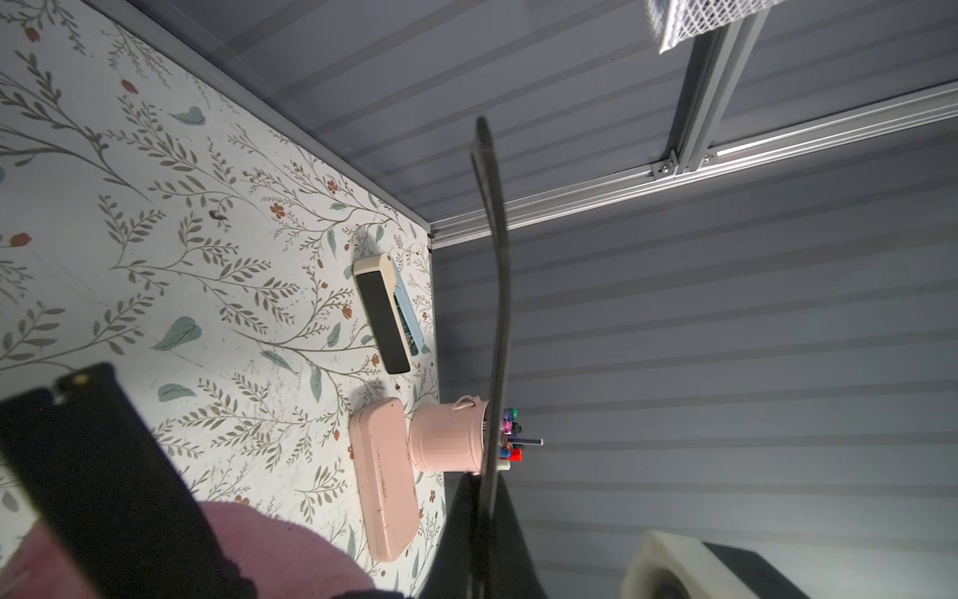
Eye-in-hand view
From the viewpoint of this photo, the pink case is 38.7 centimeters away.
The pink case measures 6.9 centimeters across.
